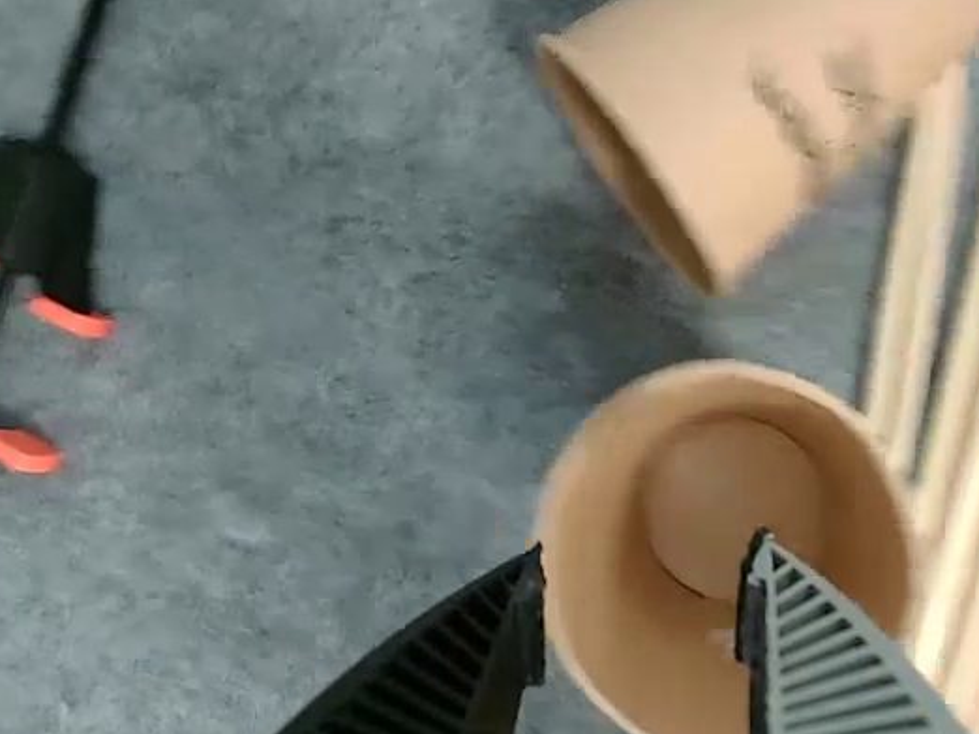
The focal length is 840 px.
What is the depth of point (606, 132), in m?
0.230
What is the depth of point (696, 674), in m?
0.191
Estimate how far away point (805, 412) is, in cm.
17.4
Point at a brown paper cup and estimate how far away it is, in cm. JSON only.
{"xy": [707, 453], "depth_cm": 24.3}
